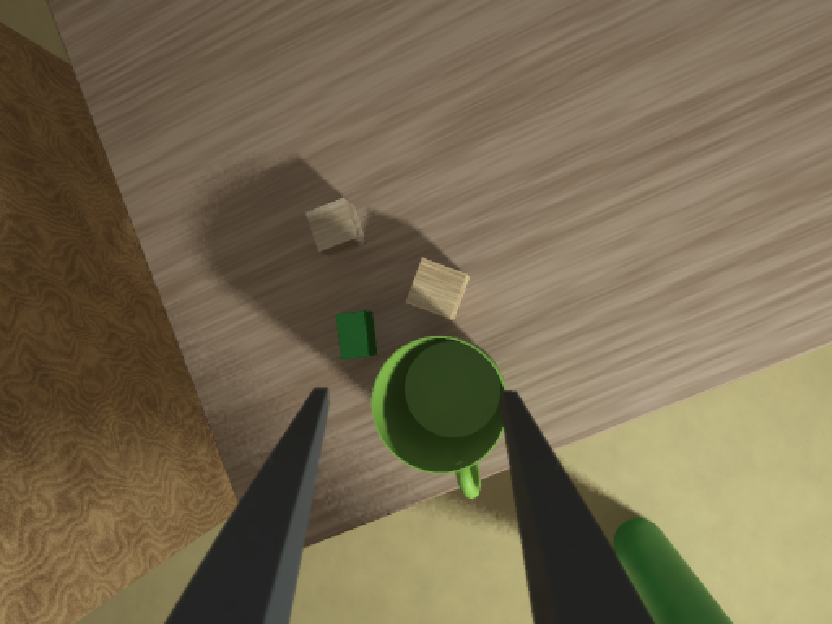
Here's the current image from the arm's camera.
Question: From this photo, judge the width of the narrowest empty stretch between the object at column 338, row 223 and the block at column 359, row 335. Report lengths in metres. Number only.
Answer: 0.05

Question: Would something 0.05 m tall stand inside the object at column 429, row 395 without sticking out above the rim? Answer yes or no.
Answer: yes

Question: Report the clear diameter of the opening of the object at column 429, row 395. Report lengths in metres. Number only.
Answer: 0.08

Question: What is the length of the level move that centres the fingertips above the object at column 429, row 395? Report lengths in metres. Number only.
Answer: 0.04

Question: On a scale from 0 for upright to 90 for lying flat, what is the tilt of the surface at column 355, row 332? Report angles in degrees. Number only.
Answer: 90

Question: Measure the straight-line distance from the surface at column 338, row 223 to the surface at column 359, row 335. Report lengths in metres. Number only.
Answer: 0.09

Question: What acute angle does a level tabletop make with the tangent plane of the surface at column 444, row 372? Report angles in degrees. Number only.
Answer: 0

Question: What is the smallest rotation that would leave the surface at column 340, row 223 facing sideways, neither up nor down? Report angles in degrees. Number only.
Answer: 90

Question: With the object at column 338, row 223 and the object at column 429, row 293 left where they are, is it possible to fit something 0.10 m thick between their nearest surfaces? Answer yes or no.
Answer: no

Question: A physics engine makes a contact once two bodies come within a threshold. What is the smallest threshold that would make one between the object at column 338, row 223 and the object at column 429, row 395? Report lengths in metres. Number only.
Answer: 0.10

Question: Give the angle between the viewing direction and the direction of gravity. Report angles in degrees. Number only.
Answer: 8

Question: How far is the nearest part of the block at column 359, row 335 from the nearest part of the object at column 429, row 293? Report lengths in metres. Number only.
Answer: 0.03

